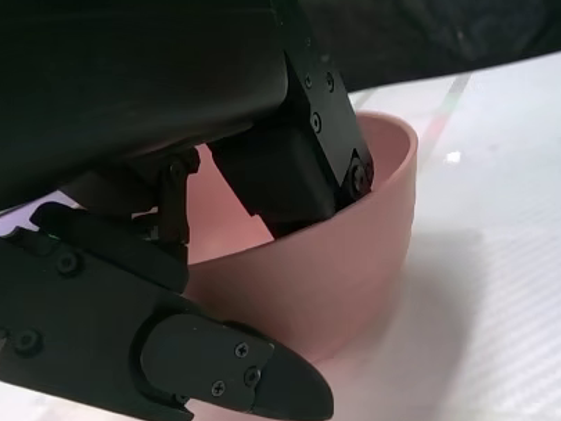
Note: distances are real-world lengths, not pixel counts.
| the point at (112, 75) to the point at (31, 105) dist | 1.1 cm |
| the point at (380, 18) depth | 64.3 cm |
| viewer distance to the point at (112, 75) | 7.1 cm |
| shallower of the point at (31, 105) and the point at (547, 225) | The point at (31, 105) |
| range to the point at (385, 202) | 13.9 cm |
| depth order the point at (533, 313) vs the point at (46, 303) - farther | The point at (533, 313) |
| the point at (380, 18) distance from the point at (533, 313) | 54.3 cm |
